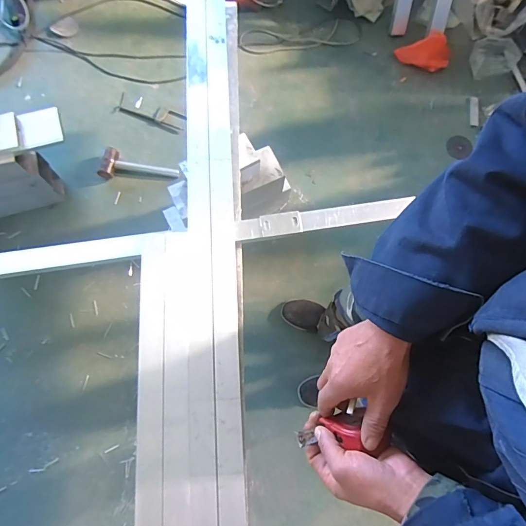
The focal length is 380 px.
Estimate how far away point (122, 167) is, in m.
1.345
